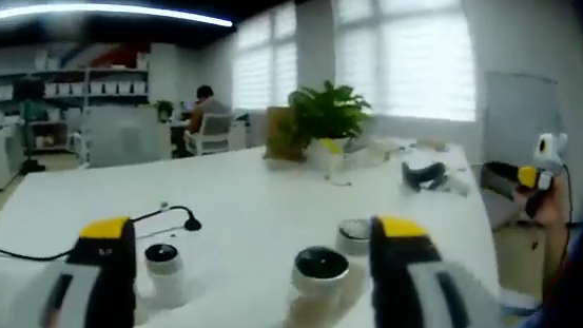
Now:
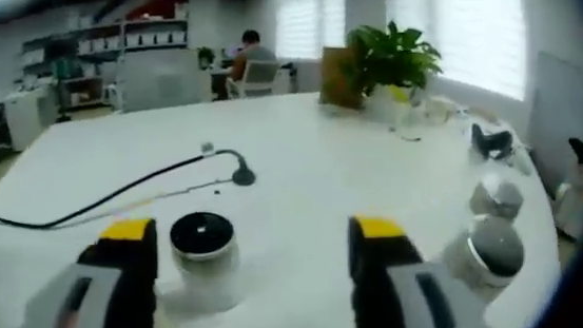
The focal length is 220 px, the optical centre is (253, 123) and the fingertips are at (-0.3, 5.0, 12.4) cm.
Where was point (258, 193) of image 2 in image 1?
[203, 236]
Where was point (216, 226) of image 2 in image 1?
[170, 249]
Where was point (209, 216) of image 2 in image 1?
[166, 246]
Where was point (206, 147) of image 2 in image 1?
[163, 204]
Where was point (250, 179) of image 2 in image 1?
[197, 227]
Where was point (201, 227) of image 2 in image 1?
[161, 250]
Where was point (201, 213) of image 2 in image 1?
[161, 244]
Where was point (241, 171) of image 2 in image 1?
[190, 221]
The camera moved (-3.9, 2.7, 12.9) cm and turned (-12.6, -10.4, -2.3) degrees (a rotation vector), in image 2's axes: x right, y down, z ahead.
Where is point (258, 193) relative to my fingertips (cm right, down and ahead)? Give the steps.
In image 1: (203, 236)
Lens distortion: too large to triangulate
Depth by eye ≈ 31.8 cm
Right of the camera ≈ 0.8 cm
Down from the camera ≈ 10.4 cm
Offset = (right, down, depth) − fingertips = (0.8, 10.4, 31.8) − (-0.3, 5.0, 12.4) = (1.1, 5.4, 19.4) cm
Is that point where the fingertips would close? no
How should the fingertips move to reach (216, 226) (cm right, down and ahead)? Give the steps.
In image 1: (170, 249)
Lens distortion: too large to triangulate
Depth by eye ≈ 13.3 cm
Right of the camera ≈ -2.5 cm
Down from the camera ≈ 6.8 cm
Offset = (right, down, depth) − fingertips = (-2.5, 6.8, 13.3) − (-0.3, 5.0, 12.4) = (-2.2, 1.8, 0.9) cm
Is that point where the fingertips would close? maybe
